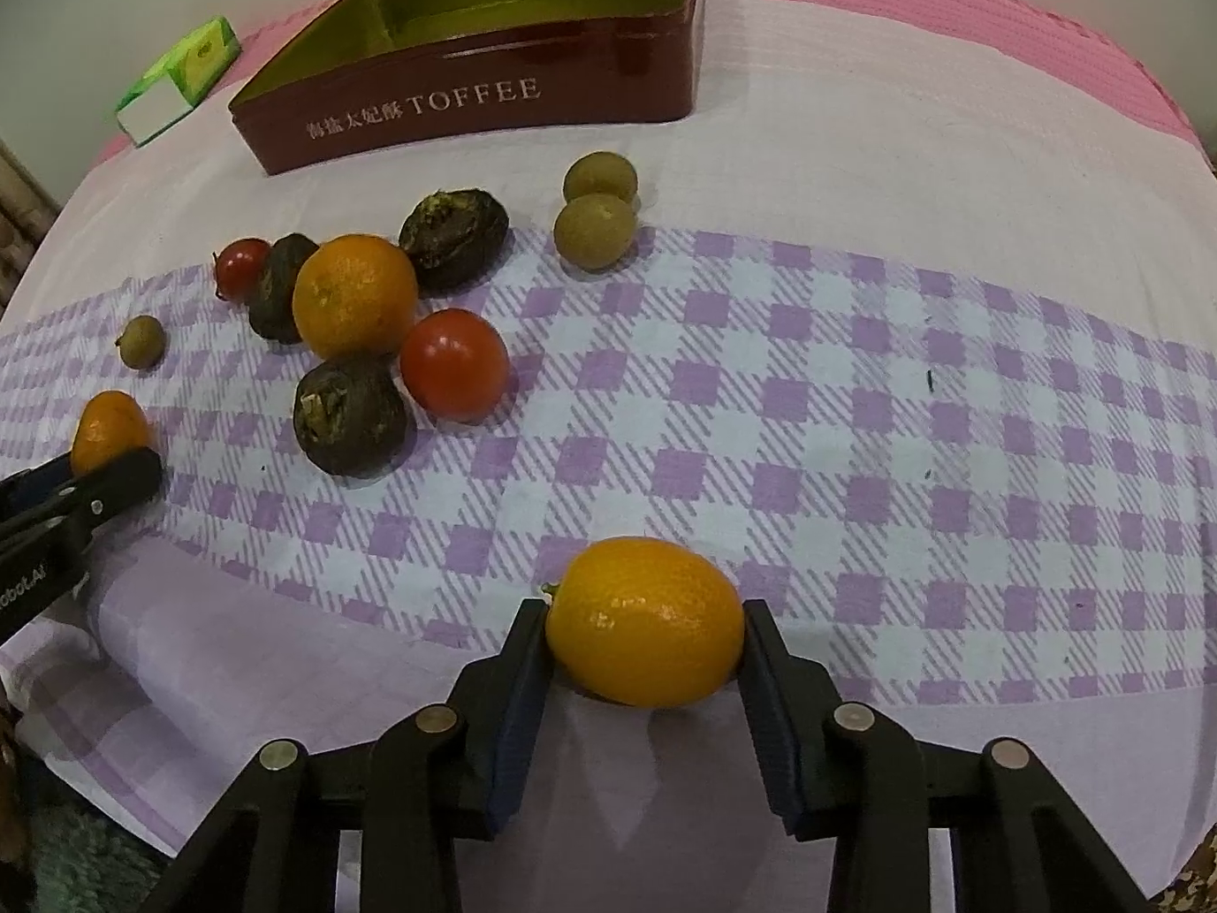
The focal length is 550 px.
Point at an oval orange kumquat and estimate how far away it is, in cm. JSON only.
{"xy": [647, 620], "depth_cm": 10.1}
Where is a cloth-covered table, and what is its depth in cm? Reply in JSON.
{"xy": [908, 407], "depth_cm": 14.5}
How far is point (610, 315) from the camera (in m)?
0.160
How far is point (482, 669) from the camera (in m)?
0.091
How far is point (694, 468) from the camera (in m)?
0.142
